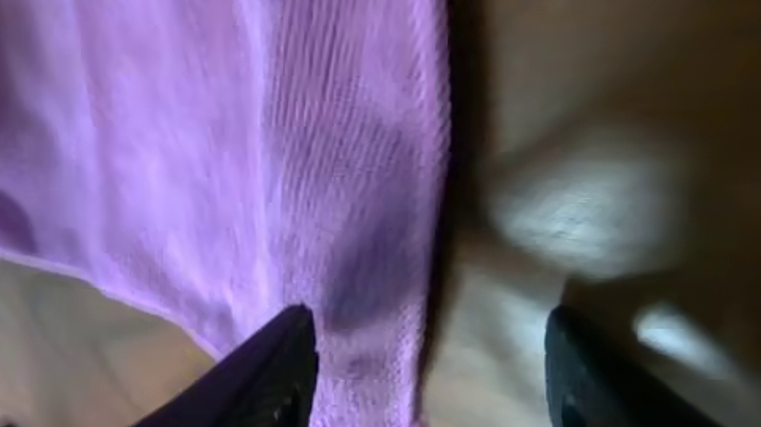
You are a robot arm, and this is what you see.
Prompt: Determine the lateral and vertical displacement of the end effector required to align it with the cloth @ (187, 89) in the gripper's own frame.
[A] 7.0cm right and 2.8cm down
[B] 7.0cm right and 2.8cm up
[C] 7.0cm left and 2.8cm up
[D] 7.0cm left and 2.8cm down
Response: C

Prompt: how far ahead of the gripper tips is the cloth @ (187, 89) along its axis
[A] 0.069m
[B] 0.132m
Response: A

